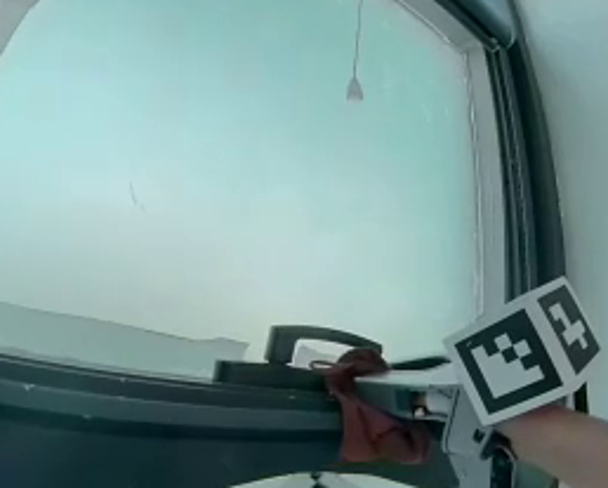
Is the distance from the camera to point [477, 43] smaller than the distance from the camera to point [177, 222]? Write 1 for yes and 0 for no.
0
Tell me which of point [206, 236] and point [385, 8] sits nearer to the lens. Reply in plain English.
Should be point [206, 236].
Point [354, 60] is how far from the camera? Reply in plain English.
The depth is 53.5 centimeters.
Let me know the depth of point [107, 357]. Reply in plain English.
The depth is 27.2 centimeters.
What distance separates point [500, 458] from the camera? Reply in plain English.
Close to 20.8 centimeters.
